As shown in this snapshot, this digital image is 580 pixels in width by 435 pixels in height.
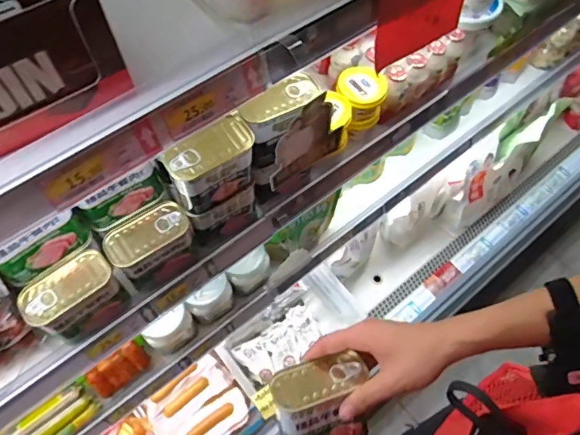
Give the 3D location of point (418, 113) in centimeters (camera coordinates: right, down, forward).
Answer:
(20.8, -16.8, 75.6)

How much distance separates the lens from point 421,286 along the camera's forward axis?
4.181 feet

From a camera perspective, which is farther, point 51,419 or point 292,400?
point 51,419

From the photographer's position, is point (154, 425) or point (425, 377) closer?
point (425, 377)

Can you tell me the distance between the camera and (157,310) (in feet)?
2.058

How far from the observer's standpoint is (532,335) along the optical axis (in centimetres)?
43.0

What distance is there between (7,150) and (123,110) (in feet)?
0.289

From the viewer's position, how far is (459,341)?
44.3 cm

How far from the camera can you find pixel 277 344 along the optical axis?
43.15 inches

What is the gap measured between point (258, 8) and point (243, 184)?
0.216 metres

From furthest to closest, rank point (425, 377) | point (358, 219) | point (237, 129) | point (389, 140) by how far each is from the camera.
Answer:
point (358, 219) → point (389, 140) → point (237, 129) → point (425, 377)

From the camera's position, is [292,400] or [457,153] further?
[457,153]

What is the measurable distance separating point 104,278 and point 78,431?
0.427 m

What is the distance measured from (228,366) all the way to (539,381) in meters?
0.742

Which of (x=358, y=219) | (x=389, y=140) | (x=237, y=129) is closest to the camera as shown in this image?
(x=237, y=129)

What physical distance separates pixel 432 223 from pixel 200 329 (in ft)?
2.592

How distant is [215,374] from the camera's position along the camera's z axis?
1086mm

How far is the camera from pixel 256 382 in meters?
1.068

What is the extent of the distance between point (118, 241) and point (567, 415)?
0.489m

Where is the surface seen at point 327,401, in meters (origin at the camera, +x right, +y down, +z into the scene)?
(0.036, 0.177, 0.450)

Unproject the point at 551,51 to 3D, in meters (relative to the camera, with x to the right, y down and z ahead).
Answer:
(0.679, -0.432, 1.209)

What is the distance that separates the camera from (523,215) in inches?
55.96

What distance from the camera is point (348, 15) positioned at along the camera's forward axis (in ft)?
1.501
